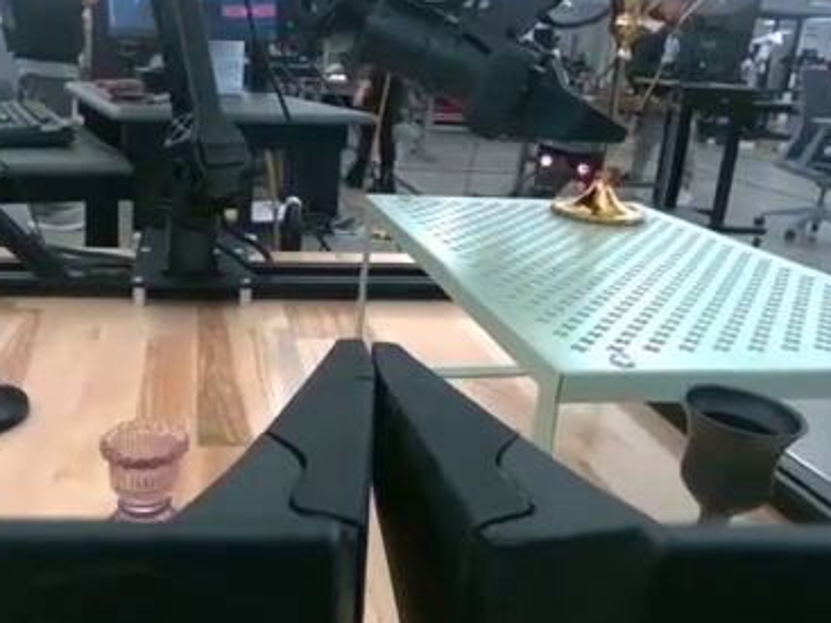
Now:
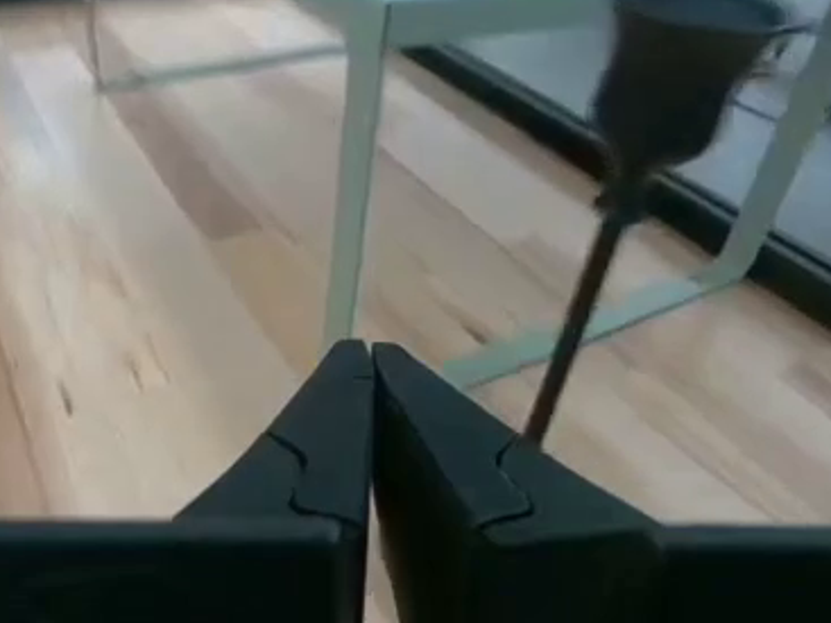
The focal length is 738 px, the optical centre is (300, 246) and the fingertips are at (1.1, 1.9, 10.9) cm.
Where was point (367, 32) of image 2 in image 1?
[547, 387]
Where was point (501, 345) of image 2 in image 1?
out of view
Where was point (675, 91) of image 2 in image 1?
[736, 465]
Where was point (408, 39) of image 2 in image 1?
[579, 398]
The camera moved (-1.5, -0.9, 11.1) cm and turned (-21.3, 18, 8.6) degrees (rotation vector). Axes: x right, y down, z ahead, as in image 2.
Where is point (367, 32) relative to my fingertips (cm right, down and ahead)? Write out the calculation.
Same point in image 1: (547, 387)
Lens distortion: small
Corrected for the turn = (547, 387) rotated by (21.3, -18, -8.6) degrees = (302, 88)
Parallax in x = 302 - 367 = -65 px
Pixels from centre = 302 - 300 = 2 px
Depth = (focal length * move right - pixels from centre * move ahead) / parallax = (738 * (-1.5) - 2 * 11.1) / (-65) = (-1107 - 22.2) / (-65) = -1129.2 / (-65) = 17.4 cm
Right of the camera = (x - centre x) * depth / focal length = (367 - 300) * 17.4 / 738 = 1.6 cm
Down from the camera = (y - centre y) * depth / focal length = (32 - 246) * 17.4 / 738 = -5.0 cm
From the fingertips = (right, down, depth) - fingertips = (1.6, -5.0, 17.4) - (1.1, 1.9, 10.9) = (0.5, -6.9, 6.5) cm
If I closed now, would that point be between the fingertips? no
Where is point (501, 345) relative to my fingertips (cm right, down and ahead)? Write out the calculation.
Same point in image 1: out of view, so can't triangulate
Estimated depth: about 30.5 cm
Right of the camera = (x - centre x) * depth / focal length = (501 - 300) * 30.5 / 738 = 8.3 cm
Down from the camera = (y - centre y) * depth / focal length = (345 - 246) * 30.5 / 738 = 4.1 cm
From the fingertips = (right, down, depth) - fingertips = (8.3, 4.1, 30.5) - (1.1, 1.9, 10.9) = (7.2, 2.2, 19.6) cm
If I closed now, would that point be between the fingertips? no
